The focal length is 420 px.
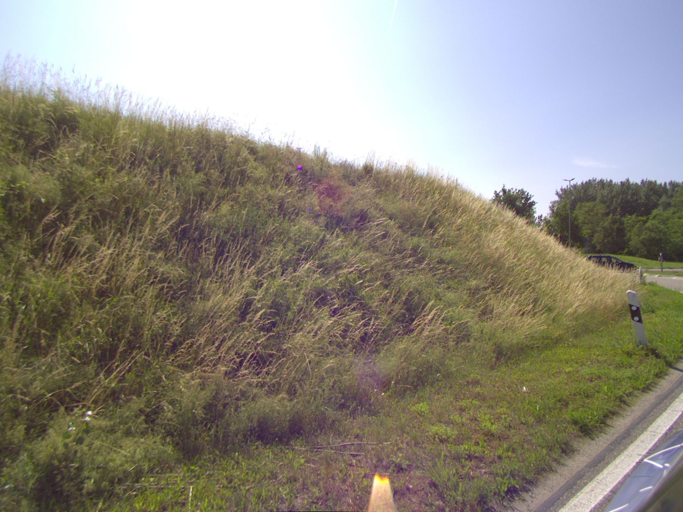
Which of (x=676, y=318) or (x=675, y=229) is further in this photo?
(x=675, y=229)

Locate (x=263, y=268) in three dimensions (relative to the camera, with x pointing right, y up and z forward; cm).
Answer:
(-126, -19, 670)

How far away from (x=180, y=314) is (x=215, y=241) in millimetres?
1911

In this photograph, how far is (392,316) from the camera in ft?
23.9

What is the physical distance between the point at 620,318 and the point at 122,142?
41.1 ft

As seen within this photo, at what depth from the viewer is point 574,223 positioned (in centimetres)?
6722

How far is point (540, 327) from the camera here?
8407 mm

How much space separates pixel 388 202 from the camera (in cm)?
1235

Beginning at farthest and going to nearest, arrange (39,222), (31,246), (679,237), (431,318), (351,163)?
(679,237) → (351,163) → (431,318) → (39,222) → (31,246)

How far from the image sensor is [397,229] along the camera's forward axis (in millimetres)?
9972

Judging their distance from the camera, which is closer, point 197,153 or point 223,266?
point 223,266

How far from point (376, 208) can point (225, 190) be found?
379 centimetres

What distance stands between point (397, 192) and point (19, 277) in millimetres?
10366

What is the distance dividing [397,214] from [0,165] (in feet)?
29.1

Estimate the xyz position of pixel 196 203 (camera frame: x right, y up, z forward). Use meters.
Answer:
(-2.62, 0.91, 7.51)

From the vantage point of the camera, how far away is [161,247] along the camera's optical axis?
639cm

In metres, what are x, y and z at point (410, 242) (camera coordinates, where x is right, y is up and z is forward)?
(1.66, 0.30, 10.33)

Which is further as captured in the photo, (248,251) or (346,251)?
(346,251)

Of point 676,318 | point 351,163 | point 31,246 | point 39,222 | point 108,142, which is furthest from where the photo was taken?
point 351,163

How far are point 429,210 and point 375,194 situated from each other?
5.69 ft

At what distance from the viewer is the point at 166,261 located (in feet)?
19.1

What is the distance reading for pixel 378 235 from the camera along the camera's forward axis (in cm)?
974

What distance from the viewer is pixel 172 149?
8.88m
